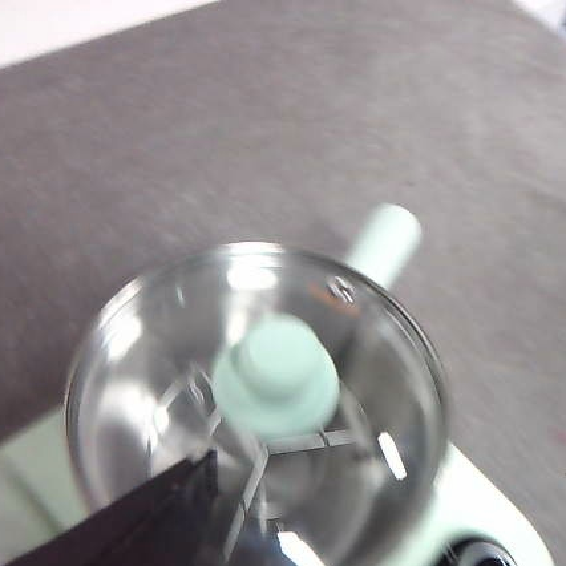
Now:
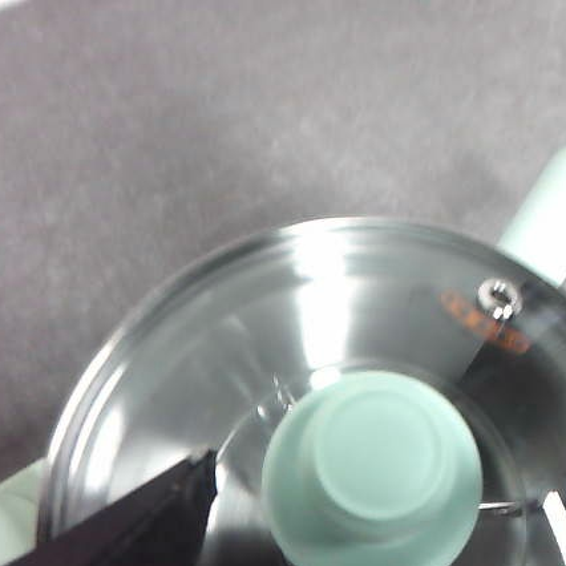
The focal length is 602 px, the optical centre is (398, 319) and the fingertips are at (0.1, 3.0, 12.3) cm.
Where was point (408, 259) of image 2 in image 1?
[289, 270]
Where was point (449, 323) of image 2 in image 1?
[316, 306]
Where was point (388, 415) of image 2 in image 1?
[288, 333]
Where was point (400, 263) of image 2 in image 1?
[285, 270]
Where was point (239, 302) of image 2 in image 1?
[182, 297]
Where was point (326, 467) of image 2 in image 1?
[257, 359]
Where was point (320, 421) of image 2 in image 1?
[251, 339]
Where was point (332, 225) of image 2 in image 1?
[240, 250]
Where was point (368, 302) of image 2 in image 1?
[266, 294]
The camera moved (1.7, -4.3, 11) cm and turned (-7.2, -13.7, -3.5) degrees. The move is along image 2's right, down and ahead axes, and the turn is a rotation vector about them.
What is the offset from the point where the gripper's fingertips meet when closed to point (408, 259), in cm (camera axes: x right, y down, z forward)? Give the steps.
In image 1: (289, 270)
Lens distortion: small
Without the rotation = (289, 270) rotated by (7.2, 13.7, 3.5) degrees = (439, 191)
Disparity in y = 191 - 259 = -68 px
Pixels from centre = 191 - 319 = -128 px
Depth = (focal length * move down - pixels from centre * move ahead) / disparity = (602 * (-4.3) - (-128) * 11) / (-68) = (-2588.6 - (-1408)) / (-68) = -1180.6 / (-68) = 17.4 cm
Right of the camera = (x - centre x) * depth / focal length = (408 - 398) * 17.4 / 602 = 0.3 cm
Down from the camera = (y - centre y) * depth / focal length = (259 - 319) * 17.4 / 602 = -1.7 cm
From the fingertips = (right, down, depth) - fingertips = (0.3, -1.7, 17.4) - (0.1, 3.0, 12.3) = (0.2, -4.7, 5.1) cm
Between the fingers? no
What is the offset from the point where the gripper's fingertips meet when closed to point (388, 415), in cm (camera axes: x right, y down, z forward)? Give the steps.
In image 1: (288, 333)
Lens distortion: small
Without the rotation = (288, 333) rotated by (7.2, 13.7, 3.5) degrees = (435, 255)
Disparity in y = 255 - 415 = -160 px
Pixels from centre = 255 - 319 = -64 px
Depth = (focal length * move down - pixels from centre * move ahead) / disparity = (602 * (-4.3) - (-64) * 11) / (-160) = (-2588.6 - (-704)) / (-160) = -1884.6 / (-160) = 11.8 cm
Right of the camera = (x - centre x) * depth / focal length = (388 - 398) * 11.8 / 602 = -0.2 cm
Down from the camera = (y - centre y) * depth / focal length = (415 - 319) * 11.8 / 602 = 1.9 cm
From the fingertips = (right, down, depth) - fingertips = (-0.2, 1.9, 11.8) - (0.1, 3.0, 12.3) = (-0.3, -1.1, -0.5) cm
Between the fingers? maybe
